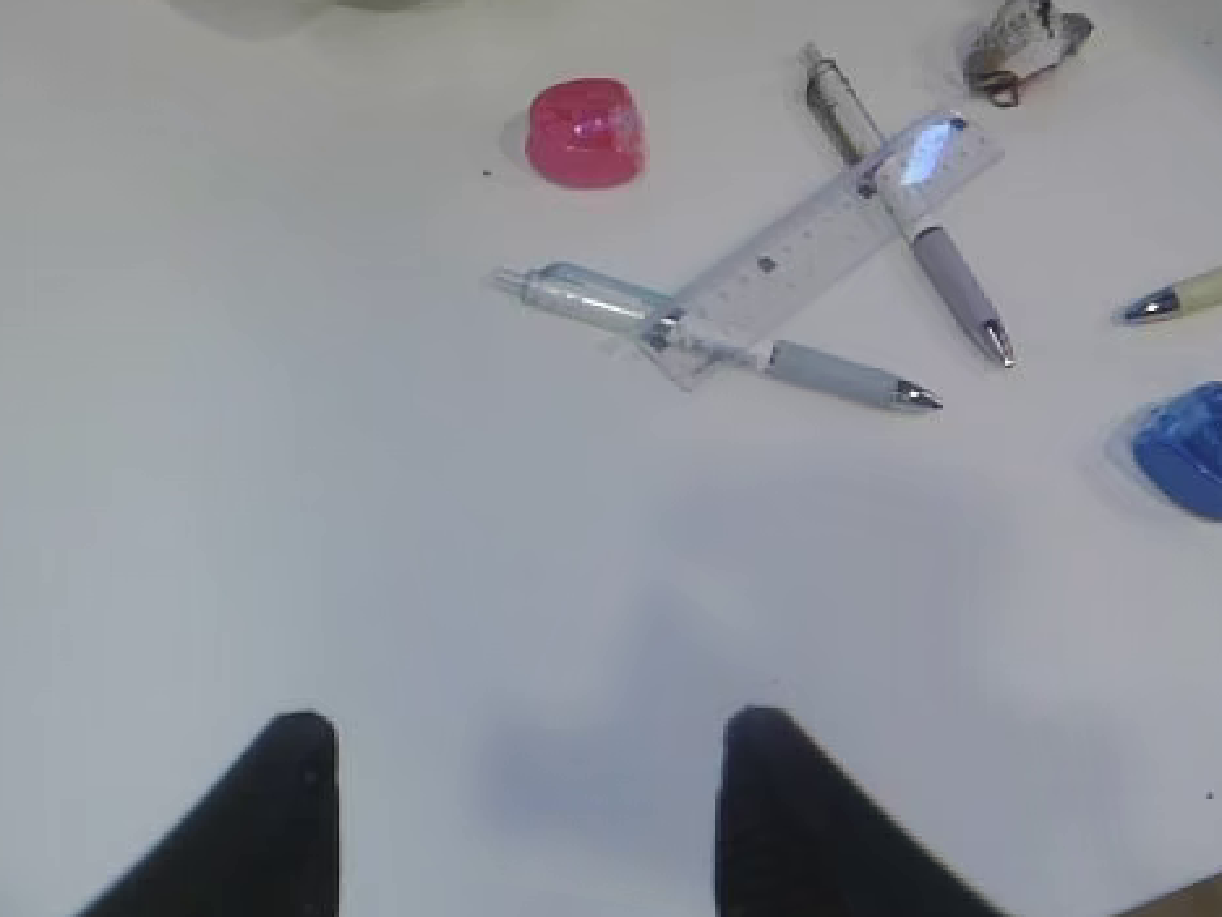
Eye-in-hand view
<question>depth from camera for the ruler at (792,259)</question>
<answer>Estimated at 43.2 cm.</answer>
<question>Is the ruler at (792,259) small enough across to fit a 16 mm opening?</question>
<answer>No</answer>
